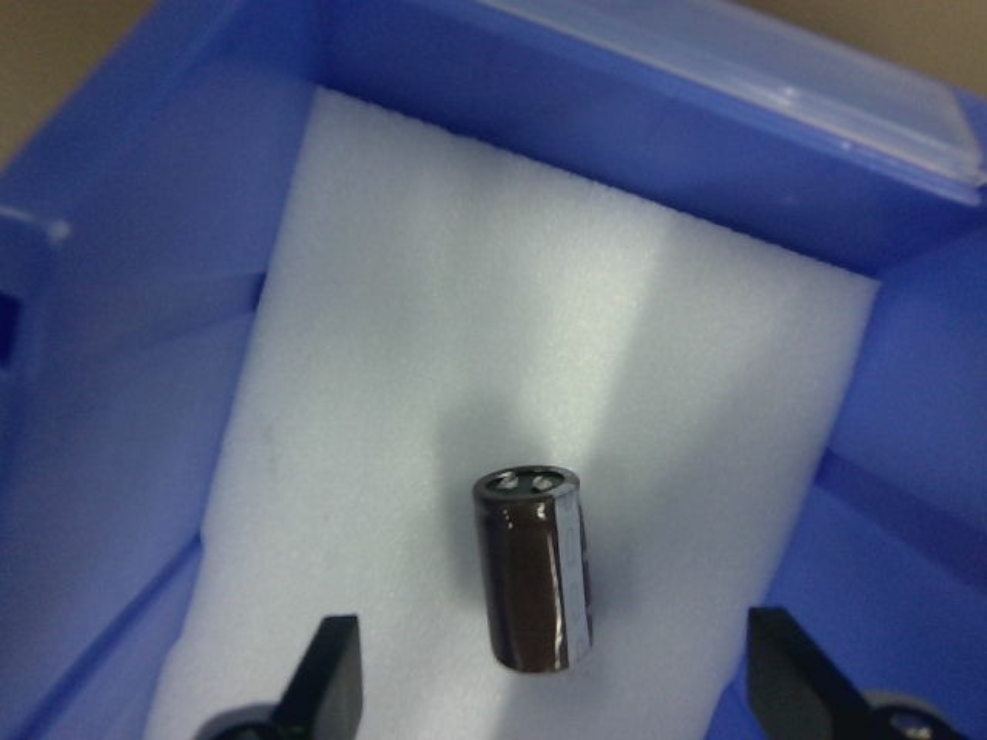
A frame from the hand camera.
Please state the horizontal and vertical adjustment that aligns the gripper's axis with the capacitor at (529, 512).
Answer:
left: 0.3cm, up: 1.5cm
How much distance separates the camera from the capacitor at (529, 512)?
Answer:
20.1cm
